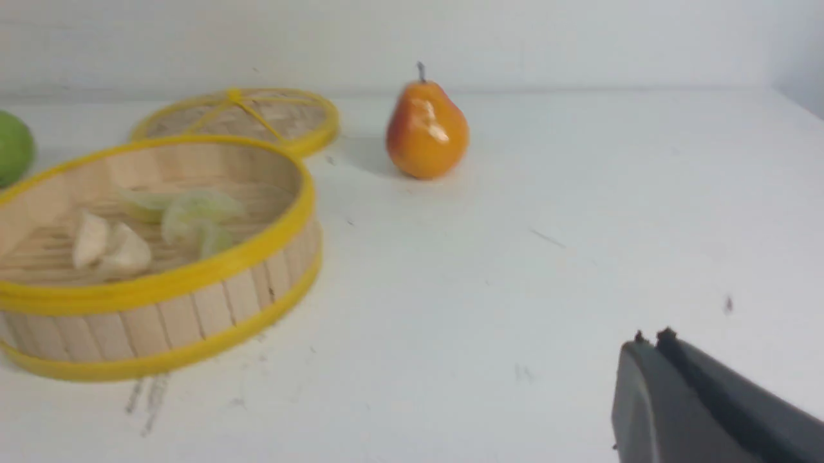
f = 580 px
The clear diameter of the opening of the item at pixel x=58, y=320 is 212 mm.
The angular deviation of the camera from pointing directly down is 58 deg.
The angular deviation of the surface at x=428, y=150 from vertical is 3 deg.
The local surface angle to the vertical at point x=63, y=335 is 1 deg.
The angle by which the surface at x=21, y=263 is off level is 4 deg.
